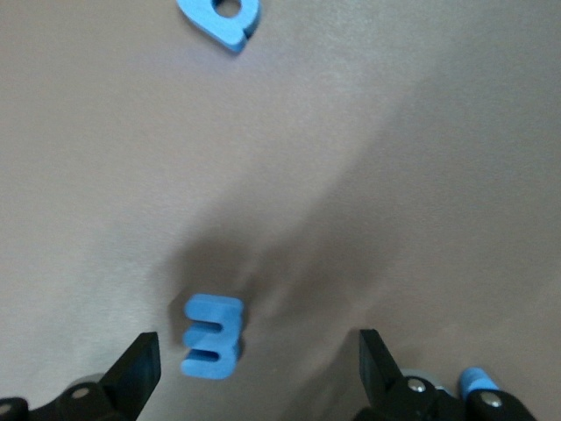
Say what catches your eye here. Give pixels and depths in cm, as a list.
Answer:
- blue E-like letter [210, 346]: 14.7 cm

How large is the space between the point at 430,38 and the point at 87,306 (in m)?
0.187

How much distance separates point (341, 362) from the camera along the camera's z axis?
0.154m

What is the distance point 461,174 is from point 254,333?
112 millimetres

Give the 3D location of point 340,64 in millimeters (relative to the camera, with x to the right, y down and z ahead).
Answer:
(23, -58, 134)

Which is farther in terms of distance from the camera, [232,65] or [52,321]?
[52,321]

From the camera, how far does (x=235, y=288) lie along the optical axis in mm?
151

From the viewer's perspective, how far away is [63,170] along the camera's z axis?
0.146 m

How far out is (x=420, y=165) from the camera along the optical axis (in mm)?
139

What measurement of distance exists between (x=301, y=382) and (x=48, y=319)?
122 millimetres

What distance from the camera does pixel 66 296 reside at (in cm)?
15.6

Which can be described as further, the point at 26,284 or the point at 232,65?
the point at 26,284

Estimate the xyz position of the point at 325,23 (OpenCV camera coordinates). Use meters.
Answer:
(0.017, -0.074, 0.132)

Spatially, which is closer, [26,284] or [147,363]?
[147,363]

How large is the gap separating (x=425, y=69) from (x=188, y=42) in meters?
0.095

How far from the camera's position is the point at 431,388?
101 millimetres

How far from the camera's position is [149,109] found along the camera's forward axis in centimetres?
14.0

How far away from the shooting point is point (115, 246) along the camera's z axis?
15.1 cm
